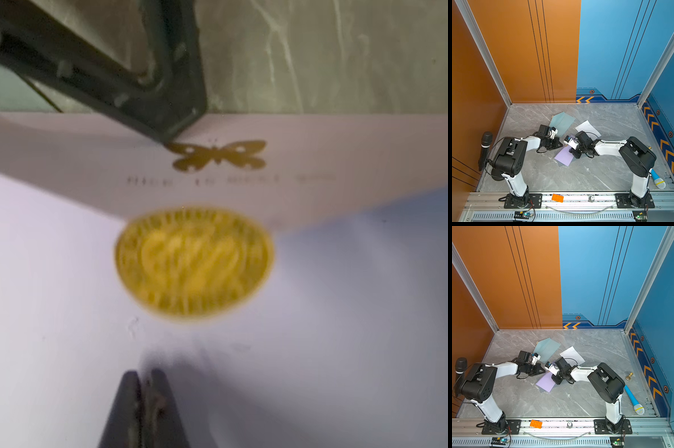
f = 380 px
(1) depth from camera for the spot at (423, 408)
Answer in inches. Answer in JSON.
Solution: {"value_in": 4.4}
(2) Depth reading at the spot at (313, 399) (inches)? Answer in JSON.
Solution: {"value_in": 4.3}
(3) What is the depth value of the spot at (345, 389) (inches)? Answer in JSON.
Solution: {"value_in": 4.3}
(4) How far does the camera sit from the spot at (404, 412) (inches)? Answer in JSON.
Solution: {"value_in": 4.4}
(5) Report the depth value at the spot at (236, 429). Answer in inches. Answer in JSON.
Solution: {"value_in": 4.2}
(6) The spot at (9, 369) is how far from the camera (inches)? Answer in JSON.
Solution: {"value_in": 3.9}
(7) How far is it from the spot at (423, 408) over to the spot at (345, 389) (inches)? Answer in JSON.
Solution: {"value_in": 0.7}
